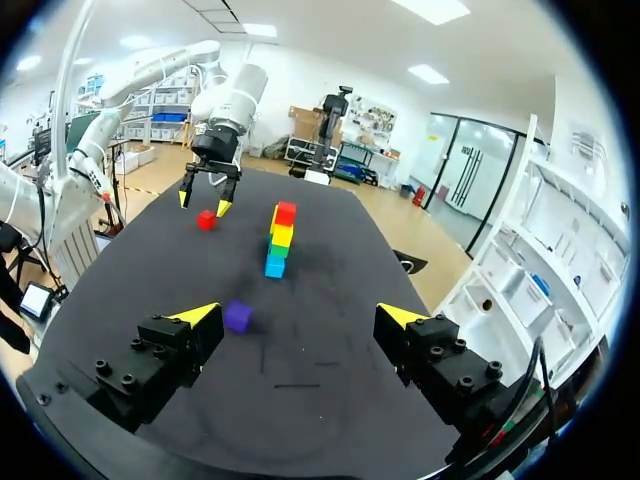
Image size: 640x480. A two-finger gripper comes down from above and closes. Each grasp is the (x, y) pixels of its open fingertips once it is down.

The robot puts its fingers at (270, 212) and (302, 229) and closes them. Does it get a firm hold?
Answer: Yes

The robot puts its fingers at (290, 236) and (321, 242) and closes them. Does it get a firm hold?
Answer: No

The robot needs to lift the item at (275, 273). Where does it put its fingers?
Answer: [[267, 224], [297, 230]]

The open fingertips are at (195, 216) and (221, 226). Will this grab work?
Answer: Yes

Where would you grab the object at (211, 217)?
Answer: [[193, 222], [219, 222]]

